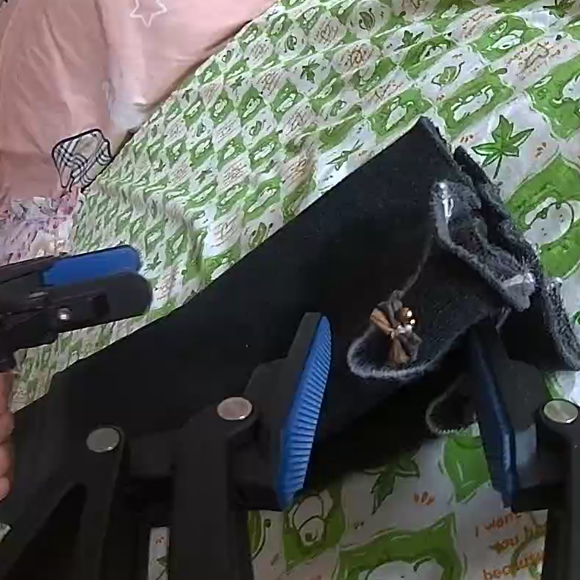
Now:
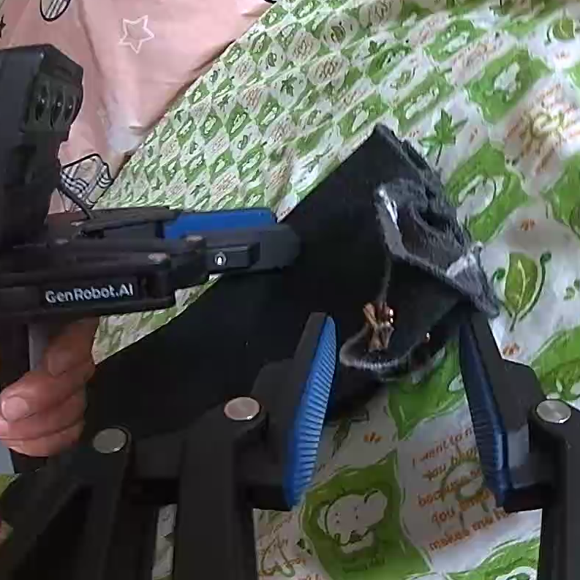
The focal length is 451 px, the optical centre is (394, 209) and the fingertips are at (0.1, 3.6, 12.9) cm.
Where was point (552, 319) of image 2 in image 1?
out of view
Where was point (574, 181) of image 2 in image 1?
out of view
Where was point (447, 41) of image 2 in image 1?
[497, 38]
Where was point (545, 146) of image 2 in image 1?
out of view
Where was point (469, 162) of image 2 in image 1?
[536, 178]
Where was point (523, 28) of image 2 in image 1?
out of view
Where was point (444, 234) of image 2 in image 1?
[503, 252]
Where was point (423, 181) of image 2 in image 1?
[473, 187]
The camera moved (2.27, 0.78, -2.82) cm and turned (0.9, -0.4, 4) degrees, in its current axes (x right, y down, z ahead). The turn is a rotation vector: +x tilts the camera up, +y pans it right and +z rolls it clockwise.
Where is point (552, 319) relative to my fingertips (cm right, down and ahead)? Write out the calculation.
Same point in image 1: out of view, so can't triangulate
Depth ~ 12.4 cm
Right of the camera ~ 4.7 cm
Down from the camera ~ 3.2 cm
From the fingertips = (right, down, depth) - fingertips = (4.7, 3.2, 12.4) - (0.1, 3.6, 12.9) = (4.6, -0.4, -0.5) cm
Between the fingers? maybe
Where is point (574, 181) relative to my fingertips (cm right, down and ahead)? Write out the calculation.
Same point in image 1: out of view, so can't triangulate
Depth ~ 14.5 cm
Right of the camera ~ 6.2 cm
Down from the camera ~ -0.9 cm
From the fingertips = (right, down, depth) - fingertips = (6.2, -0.9, 14.5) - (0.1, 3.6, 12.9) = (6.1, -4.5, 1.6) cm
Between the fingers? no
